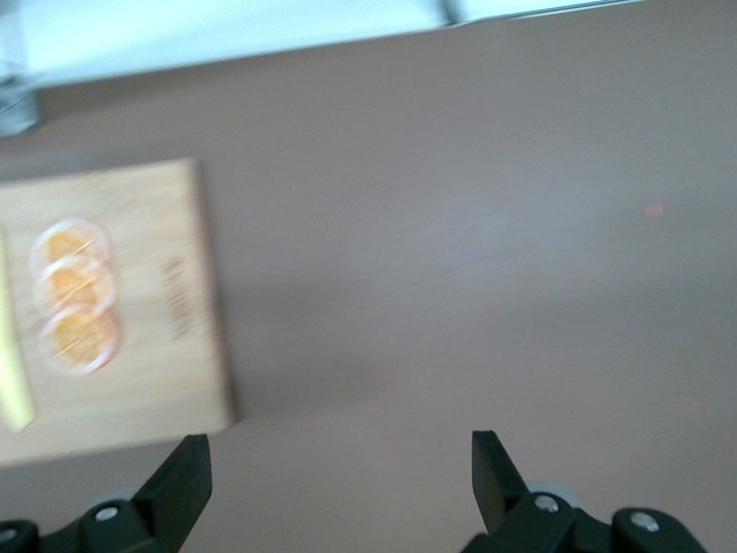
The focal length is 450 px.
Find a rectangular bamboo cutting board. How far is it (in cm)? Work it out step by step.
Pixel: (162, 380)
Opposite edges: (81, 174), (120, 447)
Apparent size = √((120 − 81)² + (447 − 174)²) = 276 px
Actual size ≈ 24.1 cm
Distance = focal length × actual size / apparent size = 450 × 24.1 / 276 = 39.3 cm
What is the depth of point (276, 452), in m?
0.41
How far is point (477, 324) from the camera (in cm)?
41.0
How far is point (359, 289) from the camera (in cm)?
40.7
